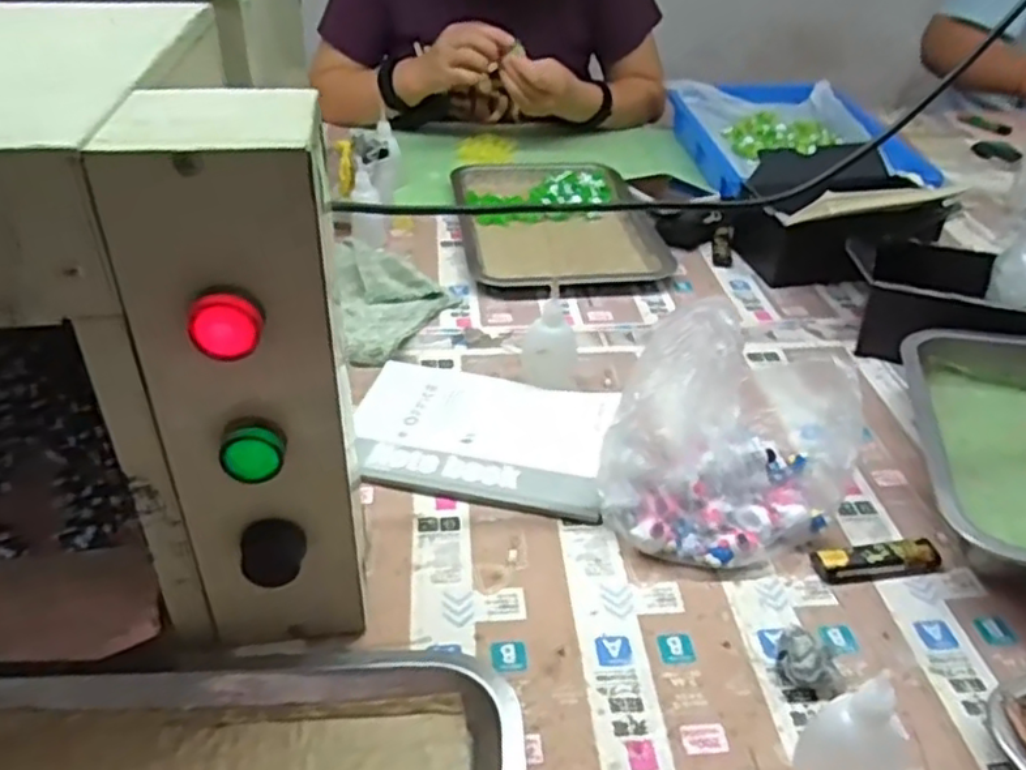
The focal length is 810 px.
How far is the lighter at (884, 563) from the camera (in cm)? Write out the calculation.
Opposite edges: (815, 569), (939, 553)
Actual size: about 8.0 cm
Size in pixels = sqrt((939 - 815)^2 + (569 - 553)^2) = 125 px
Distance from the camera = focal length * actual size / size in pixels = 810 * 8.0 / 125 = 51.8 cm
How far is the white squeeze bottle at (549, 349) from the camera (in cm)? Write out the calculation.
Opposite edges: (552, 298), (547, 388)
Actual size: about 7.4 cm
Size in pixels = sqrt((552 - 547)^2 + (388 - 298)^2) = 90 px
Distance from the camera = focal length * actual size / size in pixels = 810 * 7.4 / 90 = 66.6 cm
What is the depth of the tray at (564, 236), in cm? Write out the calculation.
Opposite edges: (465, 256), (669, 249)
Actual size: about 23.1 cm
Size in pixels = sqrt((669 - 465)^2 + (256 - 249)^2) = 204 px
Distance from the camera = focal length * actual size / size in pixels = 810 * 23.1 / 204 = 91.7 cm
